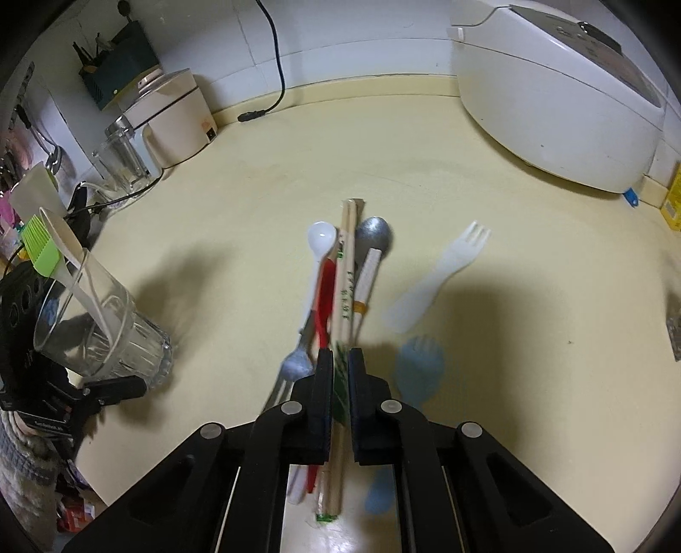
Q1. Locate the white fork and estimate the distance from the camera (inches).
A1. x=443, y=272, 6.7 in

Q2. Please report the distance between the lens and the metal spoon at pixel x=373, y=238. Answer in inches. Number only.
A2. 7.3

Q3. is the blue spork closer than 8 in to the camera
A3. yes

